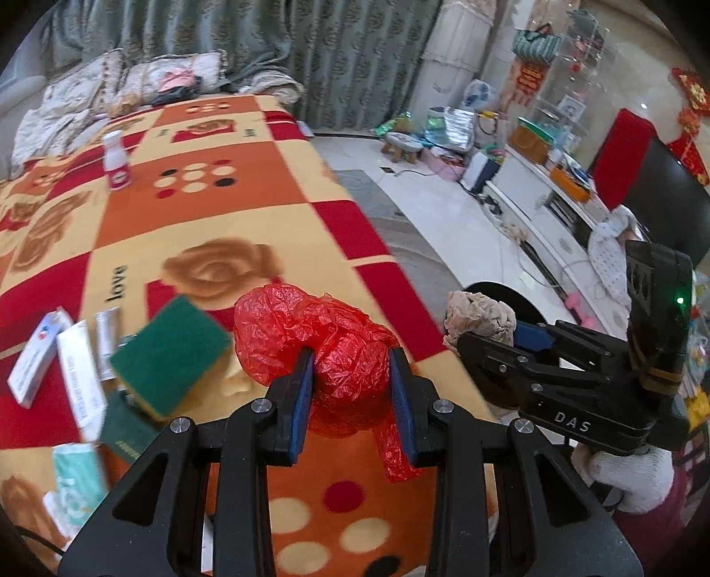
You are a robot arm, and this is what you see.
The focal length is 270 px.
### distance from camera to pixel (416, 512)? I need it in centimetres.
16.7 centimetres

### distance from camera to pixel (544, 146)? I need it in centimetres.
115.2 centimetres

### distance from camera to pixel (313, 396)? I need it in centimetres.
10.8 centimetres

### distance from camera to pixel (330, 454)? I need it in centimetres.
19.1 centimetres

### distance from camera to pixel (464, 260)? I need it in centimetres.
120.7 centimetres

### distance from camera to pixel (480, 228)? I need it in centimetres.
144.7 centimetres

